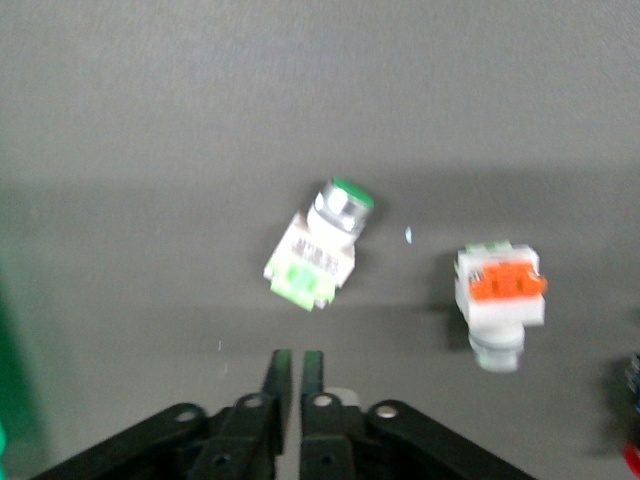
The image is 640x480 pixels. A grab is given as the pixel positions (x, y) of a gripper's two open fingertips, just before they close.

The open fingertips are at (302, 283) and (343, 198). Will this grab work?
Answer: No

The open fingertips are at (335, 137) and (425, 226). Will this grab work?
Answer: No

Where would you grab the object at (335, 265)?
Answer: [[276, 208], [371, 266]]

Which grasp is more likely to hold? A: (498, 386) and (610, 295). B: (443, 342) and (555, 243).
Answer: B

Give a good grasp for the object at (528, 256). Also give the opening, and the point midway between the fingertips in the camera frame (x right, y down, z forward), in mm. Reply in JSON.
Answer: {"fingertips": [[436, 306], [545, 295]], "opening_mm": 59, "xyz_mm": [93, 31, 215]}

